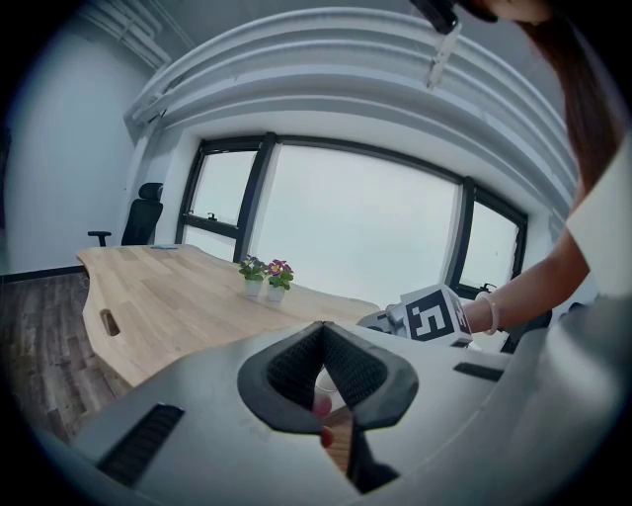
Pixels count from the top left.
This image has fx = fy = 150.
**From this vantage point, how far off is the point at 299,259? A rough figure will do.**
~113 centimetres

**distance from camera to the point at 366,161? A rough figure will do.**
~100 centimetres

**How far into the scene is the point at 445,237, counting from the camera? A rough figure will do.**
~94 centimetres

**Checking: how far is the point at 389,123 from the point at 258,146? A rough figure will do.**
~102 centimetres

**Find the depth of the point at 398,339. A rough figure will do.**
~7 centimetres

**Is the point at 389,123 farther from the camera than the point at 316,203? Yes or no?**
no

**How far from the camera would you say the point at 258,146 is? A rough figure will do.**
~107 centimetres

